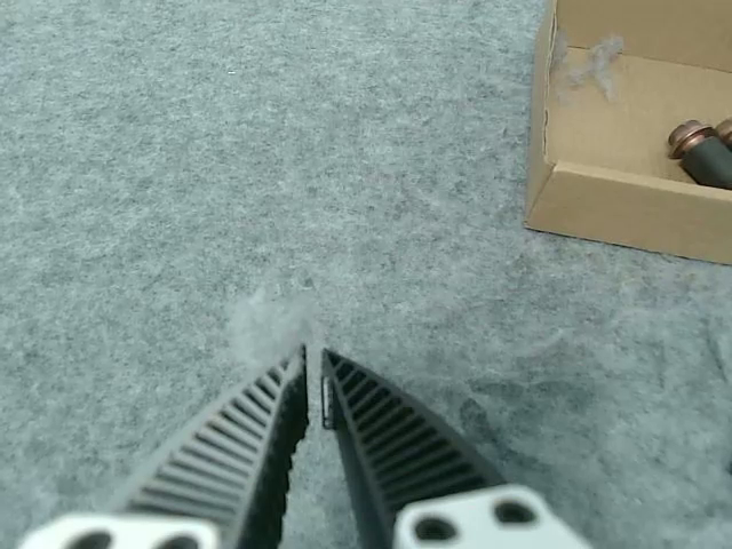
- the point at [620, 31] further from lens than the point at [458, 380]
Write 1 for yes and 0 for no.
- 1
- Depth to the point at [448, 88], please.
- 10.9 in
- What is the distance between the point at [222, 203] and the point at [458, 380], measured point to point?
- 5.2 in
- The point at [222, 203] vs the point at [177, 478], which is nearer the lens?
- the point at [177, 478]
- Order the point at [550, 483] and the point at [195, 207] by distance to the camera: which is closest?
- the point at [550, 483]
